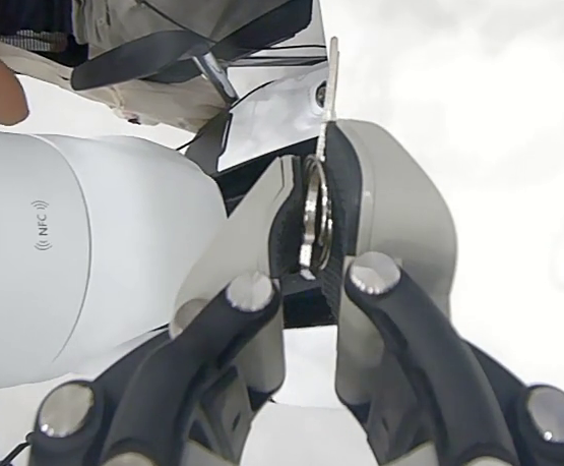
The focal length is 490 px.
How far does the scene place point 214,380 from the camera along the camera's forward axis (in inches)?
3.19

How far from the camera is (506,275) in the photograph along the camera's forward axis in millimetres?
344

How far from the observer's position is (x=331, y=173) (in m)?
0.109

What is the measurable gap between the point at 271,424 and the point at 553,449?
145.9cm

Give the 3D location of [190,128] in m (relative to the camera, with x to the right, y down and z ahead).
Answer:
(-0.209, -0.230, 1.078)

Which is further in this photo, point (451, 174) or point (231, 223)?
point (451, 174)

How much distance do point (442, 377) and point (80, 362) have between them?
436 millimetres

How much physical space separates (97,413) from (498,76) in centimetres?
34.6

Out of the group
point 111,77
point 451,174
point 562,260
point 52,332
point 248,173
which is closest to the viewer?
point 562,260

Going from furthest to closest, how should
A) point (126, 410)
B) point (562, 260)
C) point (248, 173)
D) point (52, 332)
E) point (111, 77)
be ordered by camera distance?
point (248, 173), point (111, 77), point (52, 332), point (562, 260), point (126, 410)

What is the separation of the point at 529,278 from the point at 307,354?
56.3cm

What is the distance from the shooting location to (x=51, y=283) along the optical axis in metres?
0.387

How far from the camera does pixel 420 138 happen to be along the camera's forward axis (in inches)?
15.13

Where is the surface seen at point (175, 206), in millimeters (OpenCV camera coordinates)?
(-107, -27, 489)

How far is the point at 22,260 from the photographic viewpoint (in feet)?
1.210

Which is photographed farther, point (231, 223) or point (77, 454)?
point (231, 223)

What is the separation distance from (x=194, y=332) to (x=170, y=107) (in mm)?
964

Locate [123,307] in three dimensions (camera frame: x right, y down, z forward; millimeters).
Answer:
(-135, 62, 438)

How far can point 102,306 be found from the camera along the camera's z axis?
42.4 centimetres

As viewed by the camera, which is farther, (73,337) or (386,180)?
(73,337)

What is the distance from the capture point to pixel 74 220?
40.2 centimetres

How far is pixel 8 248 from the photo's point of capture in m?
0.361

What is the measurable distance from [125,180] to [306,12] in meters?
0.428
